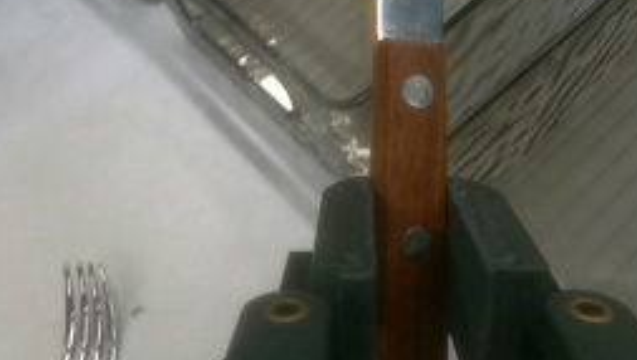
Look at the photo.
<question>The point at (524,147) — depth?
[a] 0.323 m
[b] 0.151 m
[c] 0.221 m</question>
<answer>c</answer>
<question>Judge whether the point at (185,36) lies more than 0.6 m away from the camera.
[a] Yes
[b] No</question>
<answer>b</answer>
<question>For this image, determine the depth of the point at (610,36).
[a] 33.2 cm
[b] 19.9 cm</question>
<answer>b</answer>
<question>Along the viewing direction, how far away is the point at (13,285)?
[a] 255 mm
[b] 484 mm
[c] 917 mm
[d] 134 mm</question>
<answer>a</answer>
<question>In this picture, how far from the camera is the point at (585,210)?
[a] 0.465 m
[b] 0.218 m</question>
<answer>b</answer>
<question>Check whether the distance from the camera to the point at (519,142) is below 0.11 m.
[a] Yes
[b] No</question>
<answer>b</answer>
